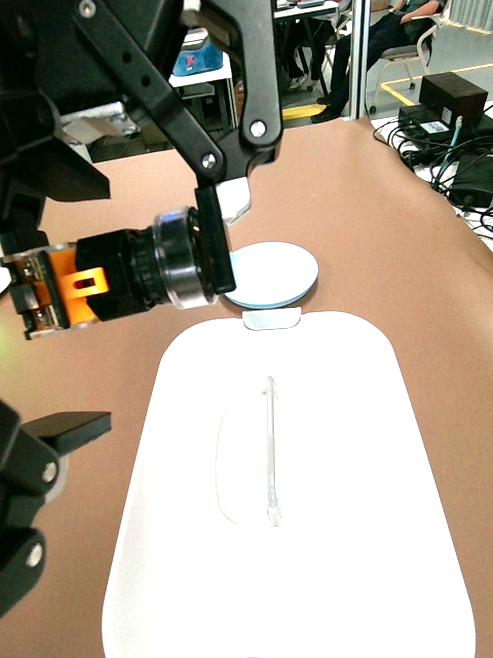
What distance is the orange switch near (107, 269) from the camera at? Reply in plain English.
It's roughly 12.8 centimeters from the lens.

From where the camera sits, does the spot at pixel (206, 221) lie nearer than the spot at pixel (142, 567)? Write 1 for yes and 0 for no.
1

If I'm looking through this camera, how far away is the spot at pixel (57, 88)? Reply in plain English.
The camera is 12.5 centimeters from the spot at pixel (57, 88).

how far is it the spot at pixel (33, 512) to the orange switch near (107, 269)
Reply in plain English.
Just about 7.3 centimeters.

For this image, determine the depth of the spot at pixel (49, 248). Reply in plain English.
I'd say 13.0 centimeters.

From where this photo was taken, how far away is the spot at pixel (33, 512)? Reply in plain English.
About 10.8 centimeters from the camera.

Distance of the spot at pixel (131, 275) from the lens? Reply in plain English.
Approximately 13.0 centimeters.

